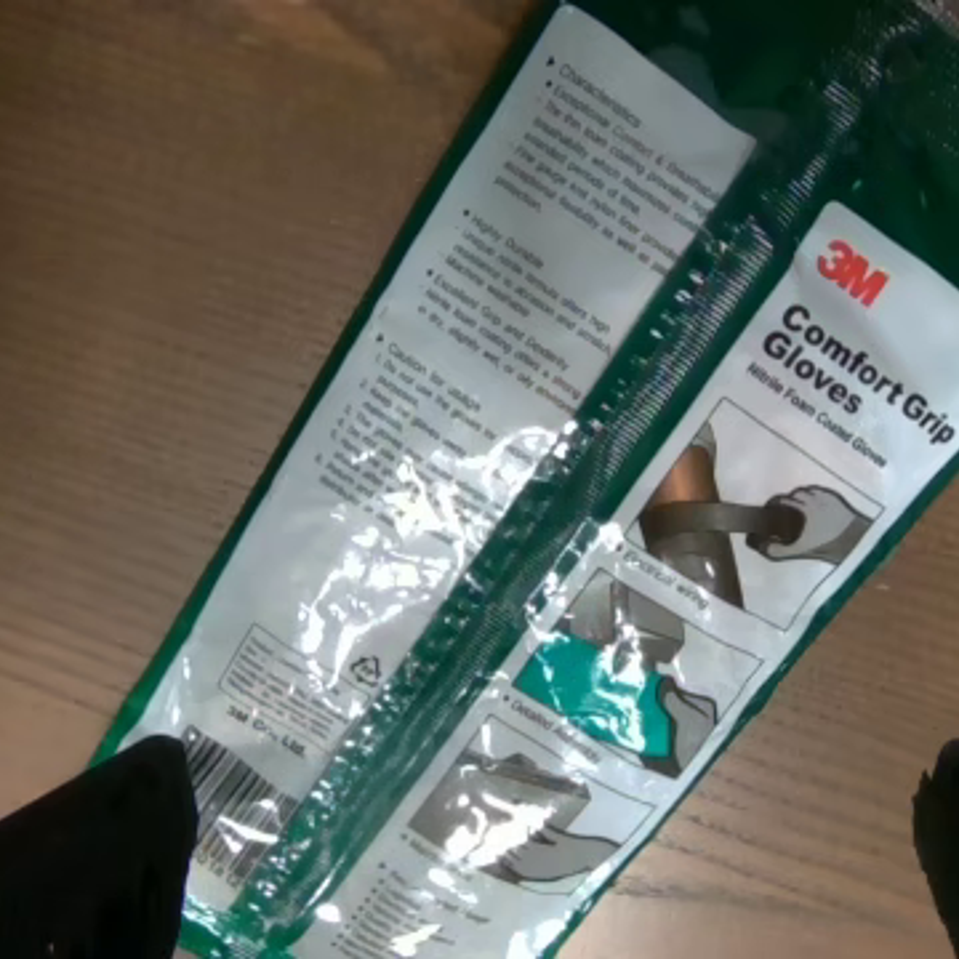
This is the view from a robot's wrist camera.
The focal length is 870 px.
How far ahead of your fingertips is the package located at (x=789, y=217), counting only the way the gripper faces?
11.4 cm
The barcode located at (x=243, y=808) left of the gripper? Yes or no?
yes
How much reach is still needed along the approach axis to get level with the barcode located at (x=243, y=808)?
9.3 cm
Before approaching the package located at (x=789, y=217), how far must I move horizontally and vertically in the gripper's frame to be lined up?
right 5.0 cm, up 4.3 cm
